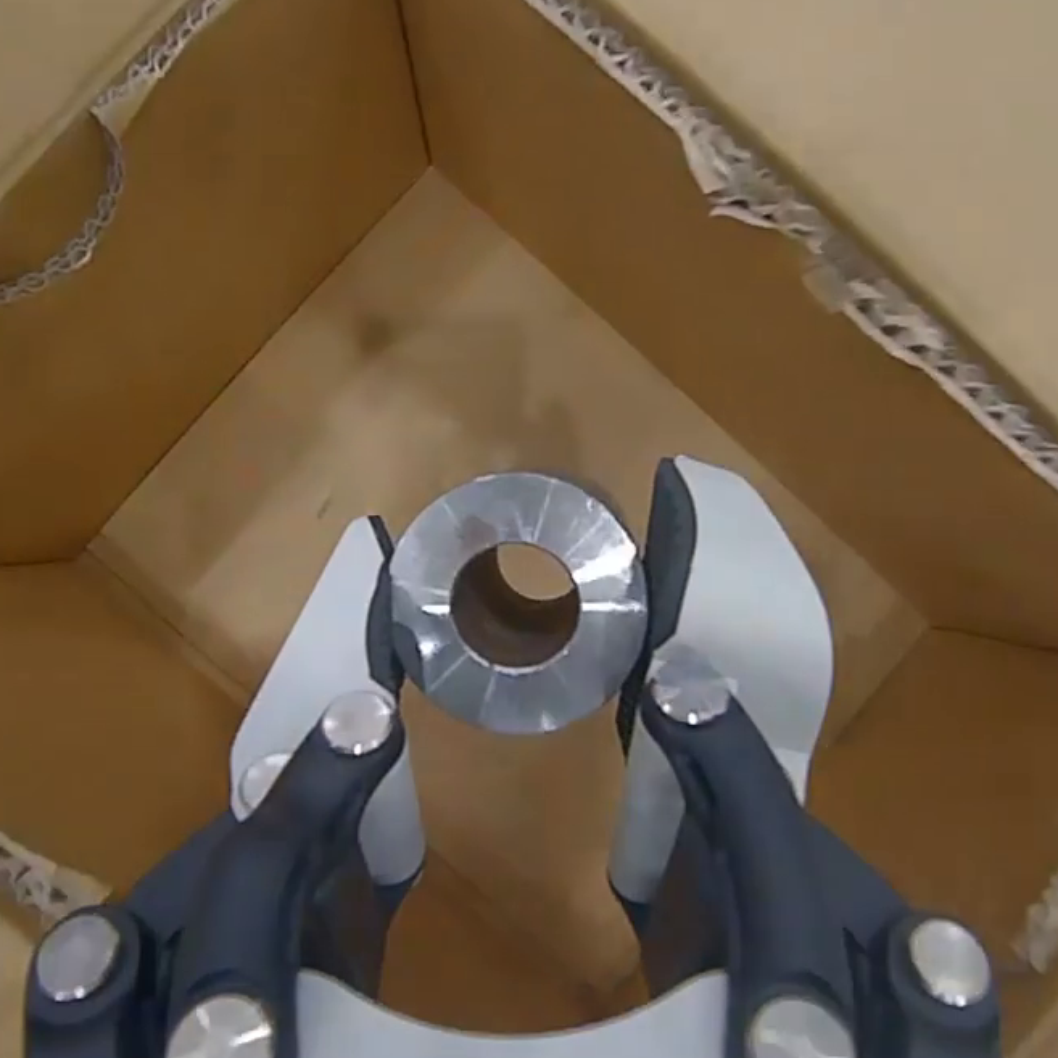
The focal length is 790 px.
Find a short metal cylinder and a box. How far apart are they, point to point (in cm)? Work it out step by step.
Short metal cylinder: pixel (501, 657), depth ≈ 10.5 cm
Box: pixel (87, 161), depth ≈ 17.5 cm
Offset across the image ≈ 13.9 cm
Depth offset = 17.5 - 10.5 = 7.0 cm
Total distance = √(offset across the image² + depth offset²) = √(13.9² + 7.0²) = 15.6 cm
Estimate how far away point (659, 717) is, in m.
0.08
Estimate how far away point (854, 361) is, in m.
0.20
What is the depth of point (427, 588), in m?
0.11
